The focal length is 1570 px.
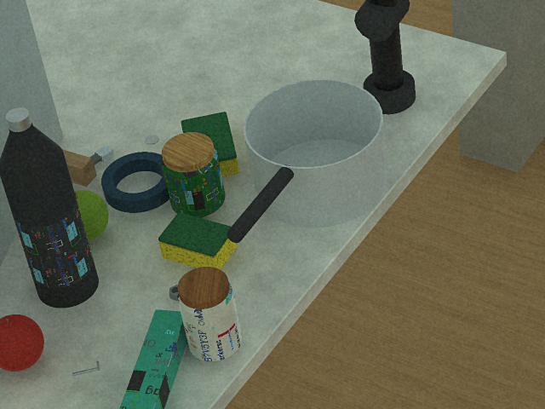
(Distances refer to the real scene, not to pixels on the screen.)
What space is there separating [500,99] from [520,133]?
11.0cm

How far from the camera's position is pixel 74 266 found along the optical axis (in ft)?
7.006

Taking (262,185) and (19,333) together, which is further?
(262,185)

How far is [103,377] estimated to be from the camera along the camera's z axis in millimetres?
2071

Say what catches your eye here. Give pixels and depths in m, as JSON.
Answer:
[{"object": "sponge", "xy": [196, 242], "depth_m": 2.184}, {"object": "plug", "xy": [102, 154], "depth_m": 2.396}]

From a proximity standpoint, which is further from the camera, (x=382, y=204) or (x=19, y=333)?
(x=382, y=204)

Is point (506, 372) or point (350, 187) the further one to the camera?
point (506, 372)

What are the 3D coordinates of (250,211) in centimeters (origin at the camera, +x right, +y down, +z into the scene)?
(-2.9, 1.0, 207.2)

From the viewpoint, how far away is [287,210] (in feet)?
7.306

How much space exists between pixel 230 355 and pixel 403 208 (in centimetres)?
161.0

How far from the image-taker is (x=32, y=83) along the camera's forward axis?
233.0 cm

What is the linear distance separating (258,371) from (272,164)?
120.1 centimetres

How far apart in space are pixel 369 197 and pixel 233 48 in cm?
47.0

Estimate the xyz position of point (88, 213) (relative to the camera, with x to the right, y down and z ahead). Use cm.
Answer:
(-26.2, 1.3, 222.7)

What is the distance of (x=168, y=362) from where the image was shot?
6.635ft

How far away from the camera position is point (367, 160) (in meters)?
2.188

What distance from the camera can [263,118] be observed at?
7.546ft

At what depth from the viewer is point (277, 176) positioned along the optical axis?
2.144 m
